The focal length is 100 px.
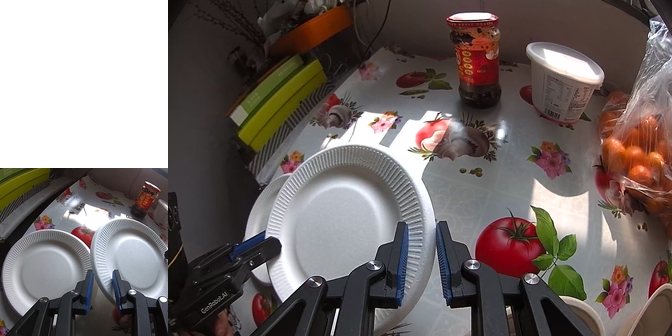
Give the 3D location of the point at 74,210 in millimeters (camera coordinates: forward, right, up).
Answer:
(283, -32, 121)

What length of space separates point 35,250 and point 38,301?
0.135 meters

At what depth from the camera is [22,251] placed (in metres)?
0.175

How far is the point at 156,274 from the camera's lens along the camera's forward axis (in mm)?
146

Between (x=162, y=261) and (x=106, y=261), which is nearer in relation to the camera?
(x=106, y=261)

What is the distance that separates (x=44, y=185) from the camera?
34.9cm

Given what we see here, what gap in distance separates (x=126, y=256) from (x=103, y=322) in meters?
0.121

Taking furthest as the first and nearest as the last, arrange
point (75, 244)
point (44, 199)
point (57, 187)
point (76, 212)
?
point (57, 187)
point (44, 199)
point (76, 212)
point (75, 244)

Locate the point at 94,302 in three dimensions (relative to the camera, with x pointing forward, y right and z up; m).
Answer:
(0.161, 0.015, -0.087)

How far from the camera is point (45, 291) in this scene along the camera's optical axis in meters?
0.158

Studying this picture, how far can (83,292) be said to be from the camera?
0.084m

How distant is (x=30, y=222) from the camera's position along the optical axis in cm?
31.8

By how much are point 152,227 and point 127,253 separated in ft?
0.867

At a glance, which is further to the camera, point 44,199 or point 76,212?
point 44,199

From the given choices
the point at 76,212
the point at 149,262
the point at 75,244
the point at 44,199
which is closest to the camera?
the point at 149,262

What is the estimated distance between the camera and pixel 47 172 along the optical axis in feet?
1.003

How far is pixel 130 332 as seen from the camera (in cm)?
12.9

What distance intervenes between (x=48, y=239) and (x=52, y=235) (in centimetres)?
1.1

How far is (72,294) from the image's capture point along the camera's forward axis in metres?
0.081

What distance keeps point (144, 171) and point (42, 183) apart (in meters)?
0.480

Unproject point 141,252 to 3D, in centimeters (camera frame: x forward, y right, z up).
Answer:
(16.1, 10.1, -0.2)

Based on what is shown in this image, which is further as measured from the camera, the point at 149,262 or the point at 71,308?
the point at 149,262

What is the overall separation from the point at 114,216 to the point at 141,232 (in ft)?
0.477
